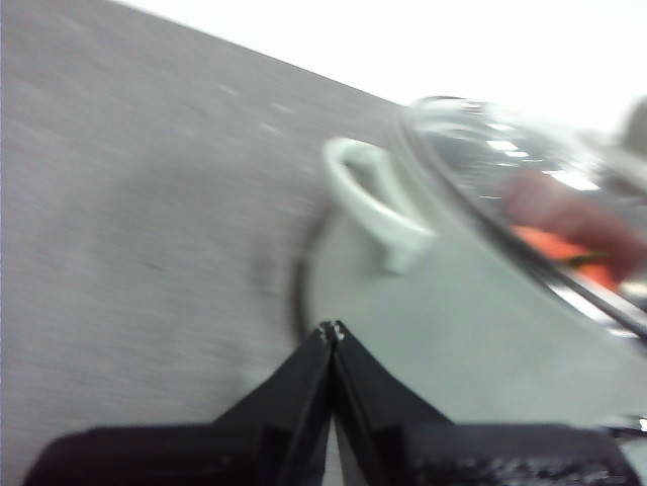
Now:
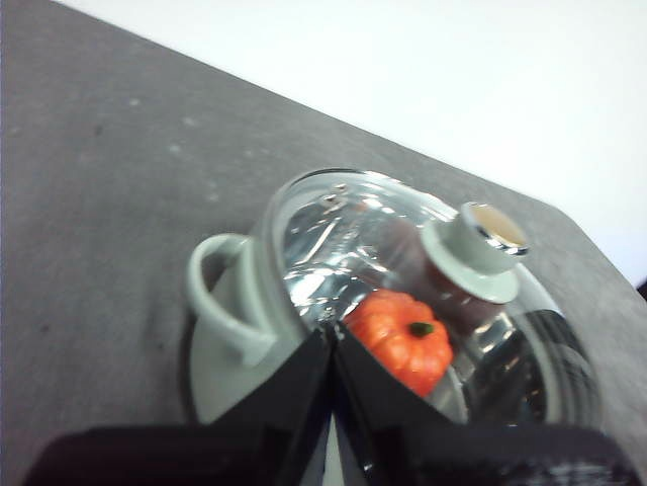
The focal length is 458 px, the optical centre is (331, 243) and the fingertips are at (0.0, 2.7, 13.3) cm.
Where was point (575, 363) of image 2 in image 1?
out of view
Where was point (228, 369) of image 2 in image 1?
[367, 279]
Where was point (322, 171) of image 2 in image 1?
[448, 99]
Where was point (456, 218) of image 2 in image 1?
[629, 111]
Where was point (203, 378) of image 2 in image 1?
[329, 296]
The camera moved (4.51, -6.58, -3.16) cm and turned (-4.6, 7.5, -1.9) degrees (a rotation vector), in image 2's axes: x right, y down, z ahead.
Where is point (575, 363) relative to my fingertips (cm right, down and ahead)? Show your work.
Match in image 1: out of view, so can't triangulate
Depth: about 31.3 cm
Right of the camera = (x - centre x) * depth / focal length = (575 - 331) * 31.3 / 458 = 16.7 cm
Down from the camera = (y - centre y) * depth / focal length = (363 - 243) * 31.3 / 458 = 8.2 cm
Offset = (right, down, depth) - fingertips = (16.7, 8.2, 31.3) - (0.0, 2.7, 13.3) = (16.7, 5.5, 18.0) cm
Between the fingers? no
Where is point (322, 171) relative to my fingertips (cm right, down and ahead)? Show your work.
Match in image 1: (448, 99)
Lens distortion: small
With the camera's turn undone = (448, 99) rotated by (4.6, -7.5, 1.9) degrees = (394, 65)
Parallax in y = 65 - 171 = -106 px
Pixels from centre = 65 - 243 = -178 px
Depth = (focal length * move down - pixels from centre * move ahead) / parallax = (458 * (-6.58) - (-178) * (-3.16)) / (-106) = (-3013.64 - 562.48) / (-106) = -3576.12 / (-106) = 33.7 cm
Right of the camera = (x - centre x) * depth / focal length = (322 - 331) * 33.7 / 458 = -0.7 cm
Down from the camera = (y - centre y) * depth / focal length = (171 - 243) * 33.7 / 458 = -5.3 cm
Offset = (right, down, depth) - fingertips = (-0.7, -5.3, 33.7) - (0.0, 2.7, 13.3) = (-0.7, -8.0, 20.4) cm
Between the fingers? no
